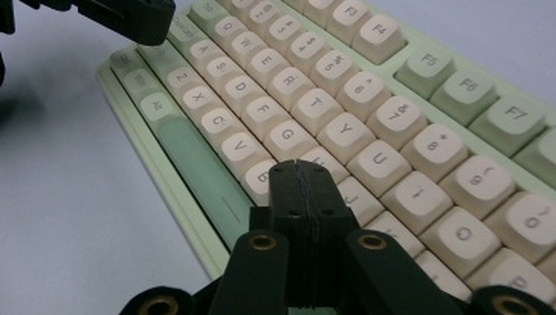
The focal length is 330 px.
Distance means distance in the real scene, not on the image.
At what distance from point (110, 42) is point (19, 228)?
0.483ft

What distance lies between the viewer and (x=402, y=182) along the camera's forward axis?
0.397 ft

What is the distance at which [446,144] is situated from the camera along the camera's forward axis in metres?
0.123

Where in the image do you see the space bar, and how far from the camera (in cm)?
[196,167], 14.2 cm

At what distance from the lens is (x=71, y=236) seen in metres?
0.164

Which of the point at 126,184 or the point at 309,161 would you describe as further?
the point at 126,184

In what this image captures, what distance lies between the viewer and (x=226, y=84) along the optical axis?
16.3cm

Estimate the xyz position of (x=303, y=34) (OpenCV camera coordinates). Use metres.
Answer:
(0.012, -0.061, 0.166)

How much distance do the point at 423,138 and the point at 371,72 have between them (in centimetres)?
4.4

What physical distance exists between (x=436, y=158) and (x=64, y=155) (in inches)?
7.80

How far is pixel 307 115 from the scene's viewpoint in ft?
0.476

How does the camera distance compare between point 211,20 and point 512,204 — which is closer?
point 512,204

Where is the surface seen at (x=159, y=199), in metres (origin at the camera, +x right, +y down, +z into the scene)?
(-0.061, 0.022, 0.168)

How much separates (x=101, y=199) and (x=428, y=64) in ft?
0.561

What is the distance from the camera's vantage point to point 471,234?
0.108 m

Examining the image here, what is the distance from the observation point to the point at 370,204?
0.120 meters

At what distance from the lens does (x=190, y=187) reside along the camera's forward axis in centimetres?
14.0

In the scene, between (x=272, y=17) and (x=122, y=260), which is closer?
(x=122, y=260)
